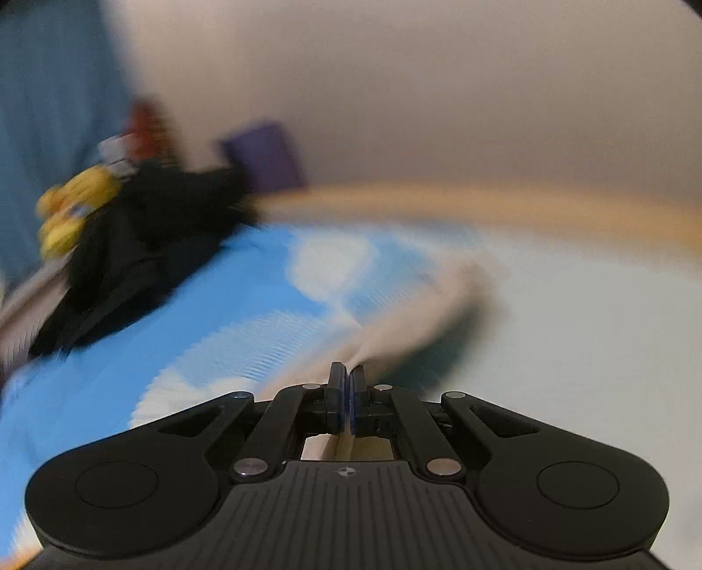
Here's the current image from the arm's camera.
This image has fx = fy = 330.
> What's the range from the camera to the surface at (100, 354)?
Approximately 48 centimetres.
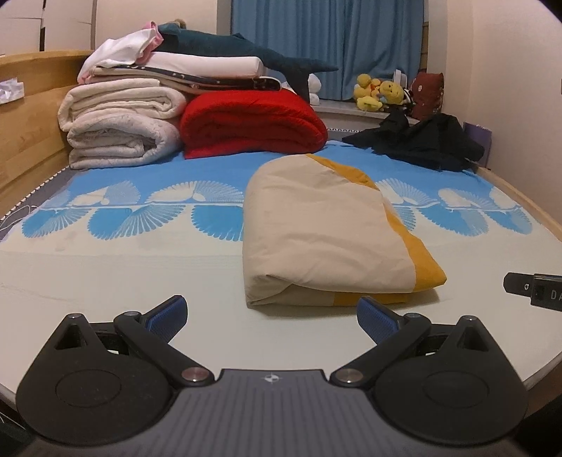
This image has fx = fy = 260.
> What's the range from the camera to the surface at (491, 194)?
Approximately 81 centimetres.
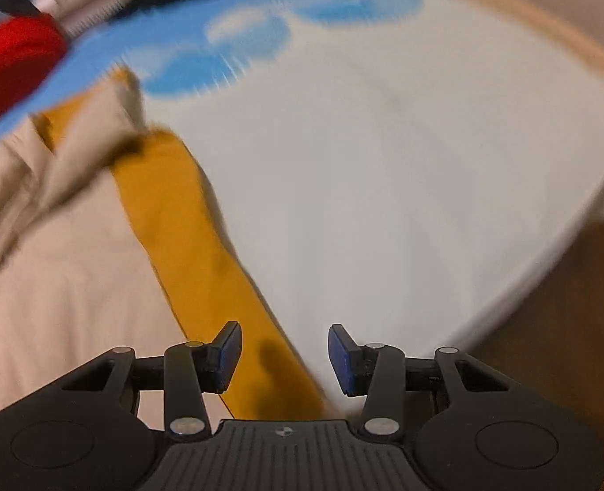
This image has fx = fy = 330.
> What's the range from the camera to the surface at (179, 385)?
Approximately 7 centimetres.
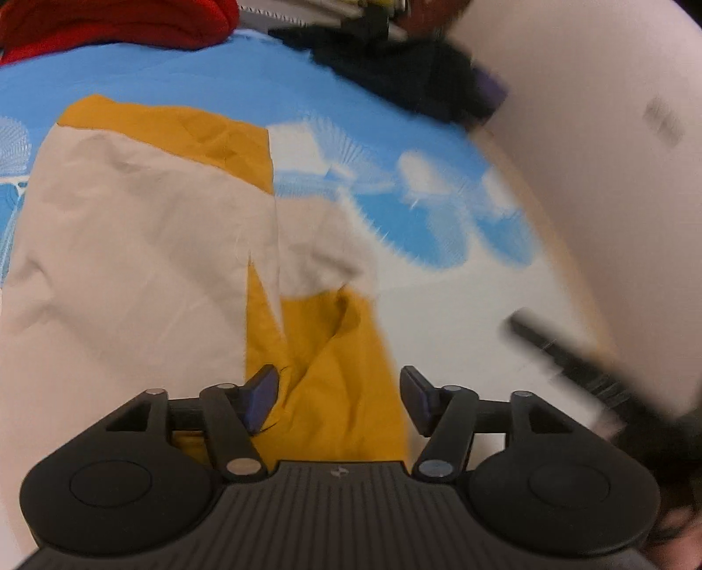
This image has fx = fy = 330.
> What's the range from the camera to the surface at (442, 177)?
Approximately 68 centimetres.
